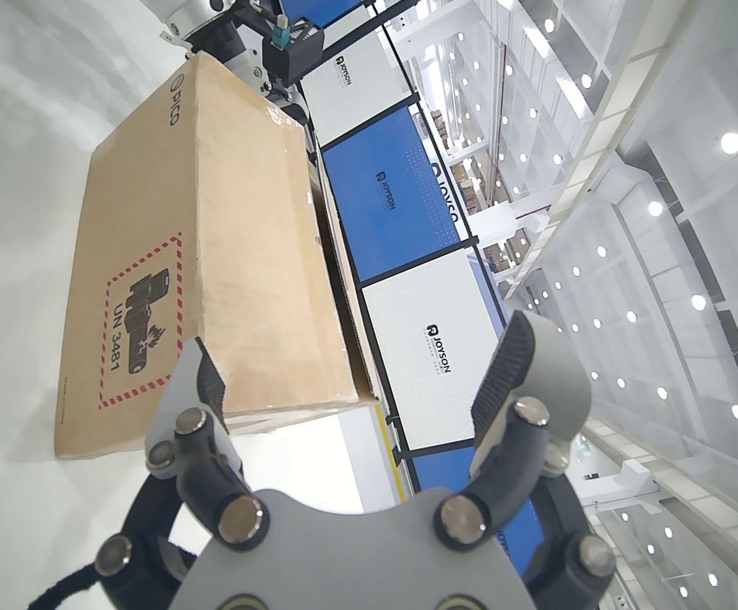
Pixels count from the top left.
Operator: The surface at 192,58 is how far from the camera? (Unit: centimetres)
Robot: about 24.0 cm
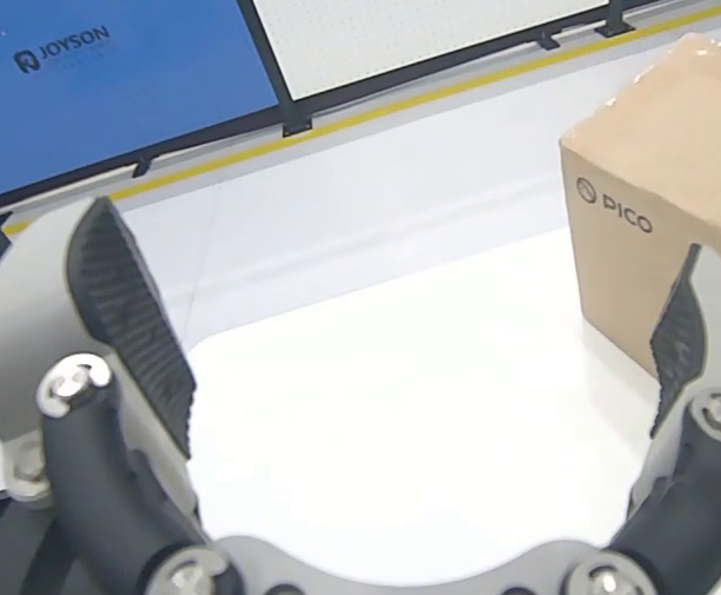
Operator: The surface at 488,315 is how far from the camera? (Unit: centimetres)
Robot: about 48.0 cm
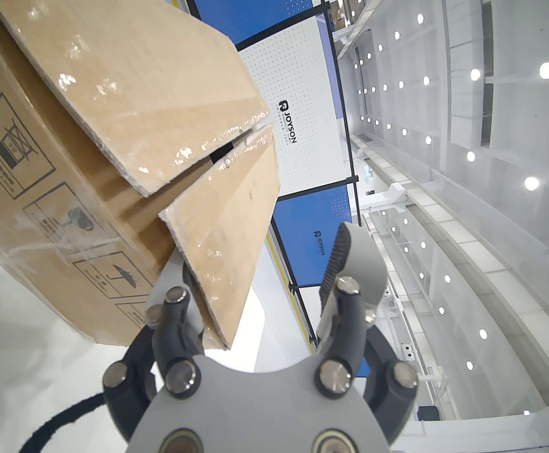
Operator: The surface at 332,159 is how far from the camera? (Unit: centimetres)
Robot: about 219.7 cm
